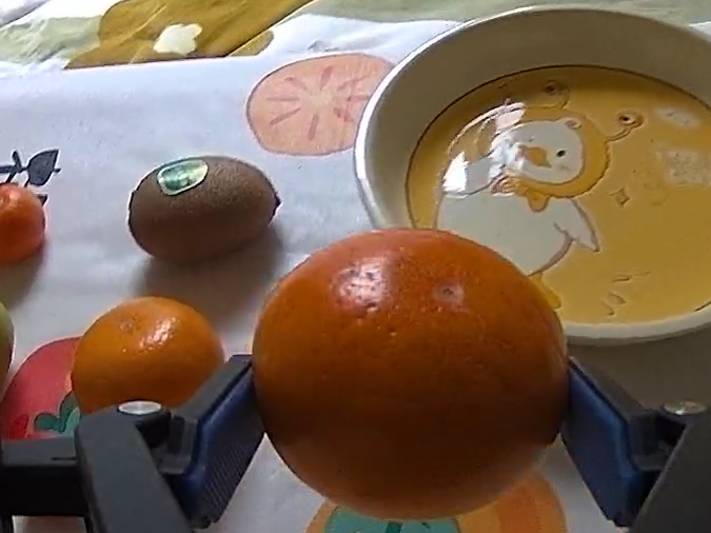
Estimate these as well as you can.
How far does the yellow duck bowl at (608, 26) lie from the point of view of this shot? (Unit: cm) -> Around 39 centimetres
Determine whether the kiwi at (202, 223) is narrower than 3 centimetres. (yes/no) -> No
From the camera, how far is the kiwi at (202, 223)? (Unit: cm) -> Around 32 centimetres
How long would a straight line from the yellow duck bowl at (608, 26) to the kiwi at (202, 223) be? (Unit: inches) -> Around 9 inches
